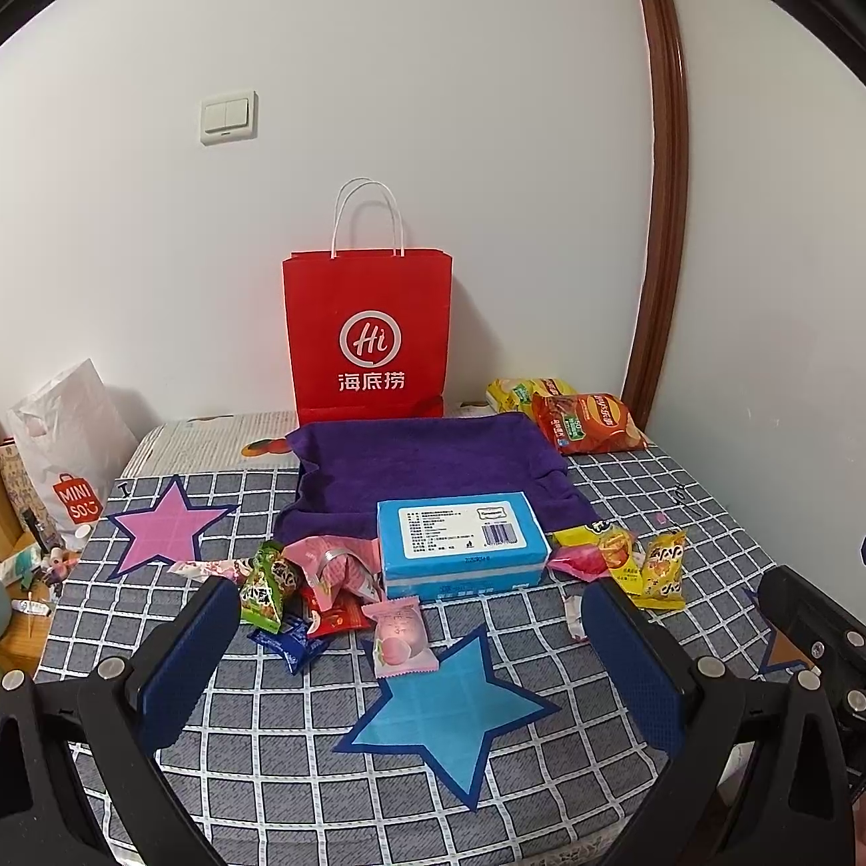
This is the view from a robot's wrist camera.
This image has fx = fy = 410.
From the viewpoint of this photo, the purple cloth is 21.6 in away.
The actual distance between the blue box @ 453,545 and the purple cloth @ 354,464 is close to 9.1 in.
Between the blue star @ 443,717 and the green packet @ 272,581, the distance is 7.1 in.
